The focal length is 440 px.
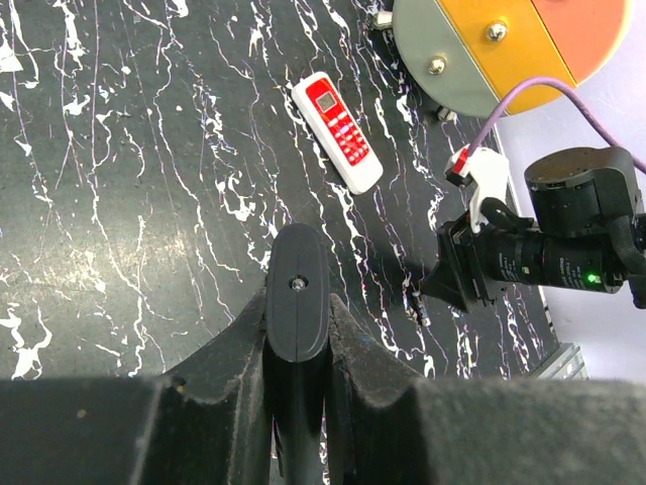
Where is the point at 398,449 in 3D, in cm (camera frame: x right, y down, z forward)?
(0.7, 1.8, 3.8)

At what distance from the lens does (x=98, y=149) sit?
1.034 ft

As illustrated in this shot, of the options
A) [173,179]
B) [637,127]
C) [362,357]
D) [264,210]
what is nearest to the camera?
[362,357]

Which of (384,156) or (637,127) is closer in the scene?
(384,156)

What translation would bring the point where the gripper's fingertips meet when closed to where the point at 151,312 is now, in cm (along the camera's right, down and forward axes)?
(-11.9, 3.3, 16.9)

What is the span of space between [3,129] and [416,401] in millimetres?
337

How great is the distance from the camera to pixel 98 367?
0.288 m

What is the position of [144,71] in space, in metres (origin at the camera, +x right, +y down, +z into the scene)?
(-0.146, -0.140, 0.352)

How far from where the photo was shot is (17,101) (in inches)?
11.23

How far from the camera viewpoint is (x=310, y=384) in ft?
0.316

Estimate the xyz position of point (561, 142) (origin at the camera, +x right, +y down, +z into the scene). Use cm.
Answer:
(40.1, -16.7, 74.6)

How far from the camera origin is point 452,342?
0.557 meters

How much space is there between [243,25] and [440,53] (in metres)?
0.248

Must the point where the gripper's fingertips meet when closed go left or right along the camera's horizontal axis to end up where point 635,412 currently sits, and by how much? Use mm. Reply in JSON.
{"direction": "right", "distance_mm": 32}

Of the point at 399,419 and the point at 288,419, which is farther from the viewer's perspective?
the point at 288,419

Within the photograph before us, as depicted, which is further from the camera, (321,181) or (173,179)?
(321,181)

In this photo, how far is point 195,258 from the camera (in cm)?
34.9

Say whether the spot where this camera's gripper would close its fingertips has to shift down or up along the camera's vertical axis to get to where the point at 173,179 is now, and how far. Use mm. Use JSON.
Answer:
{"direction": "up", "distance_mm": 70}

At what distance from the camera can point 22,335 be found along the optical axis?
0.861 feet

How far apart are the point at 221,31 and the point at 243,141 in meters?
0.110

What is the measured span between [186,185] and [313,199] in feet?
0.449

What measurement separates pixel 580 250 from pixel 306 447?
342mm

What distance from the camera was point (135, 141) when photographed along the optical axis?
0.335 meters

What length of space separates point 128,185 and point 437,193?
0.408 m

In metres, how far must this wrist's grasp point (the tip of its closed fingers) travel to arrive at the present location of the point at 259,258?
0.246

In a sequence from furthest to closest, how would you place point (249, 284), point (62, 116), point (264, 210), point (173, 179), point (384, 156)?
point (384, 156), point (264, 210), point (249, 284), point (173, 179), point (62, 116)

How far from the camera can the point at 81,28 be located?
32.3 centimetres
